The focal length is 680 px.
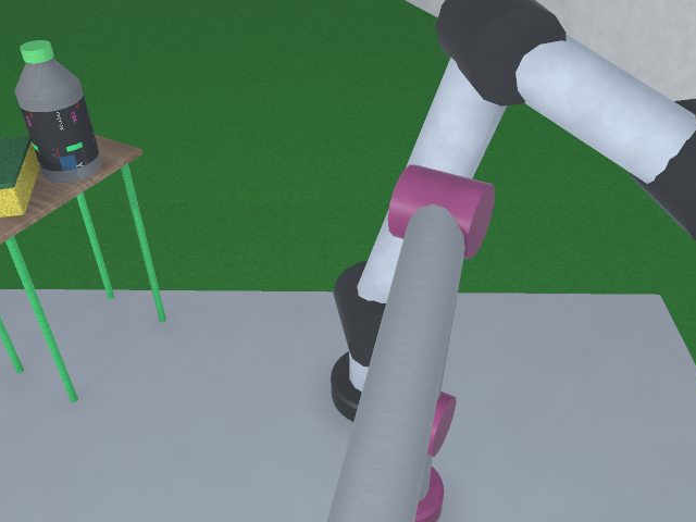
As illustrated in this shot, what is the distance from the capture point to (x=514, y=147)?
110.92 inches

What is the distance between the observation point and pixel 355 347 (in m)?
0.740

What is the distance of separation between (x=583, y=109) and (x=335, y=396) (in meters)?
0.450

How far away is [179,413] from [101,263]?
0.270 metres

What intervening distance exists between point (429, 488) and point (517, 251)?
164.3 cm

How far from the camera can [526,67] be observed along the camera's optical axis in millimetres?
568

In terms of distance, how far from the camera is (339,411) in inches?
32.96

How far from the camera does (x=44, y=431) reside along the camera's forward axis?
825 millimetres

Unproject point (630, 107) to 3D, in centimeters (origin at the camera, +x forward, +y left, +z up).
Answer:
(54.6, -22.6, 12.3)

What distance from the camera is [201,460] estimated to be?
790 millimetres

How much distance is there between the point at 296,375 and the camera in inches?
35.09

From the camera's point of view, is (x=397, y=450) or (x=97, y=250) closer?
(x=397, y=450)

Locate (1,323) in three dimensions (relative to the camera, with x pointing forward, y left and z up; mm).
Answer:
(848, 437, -79)

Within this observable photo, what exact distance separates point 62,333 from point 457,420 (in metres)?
0.563

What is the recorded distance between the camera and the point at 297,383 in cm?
88.1

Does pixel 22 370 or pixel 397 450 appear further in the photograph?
pixel 22 370

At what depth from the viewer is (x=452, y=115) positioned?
2.015ft

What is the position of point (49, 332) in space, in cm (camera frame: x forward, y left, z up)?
(78.5, 34.8, -8.3)

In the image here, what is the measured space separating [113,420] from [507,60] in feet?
2.039

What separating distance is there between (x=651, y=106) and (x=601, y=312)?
1.618 feet
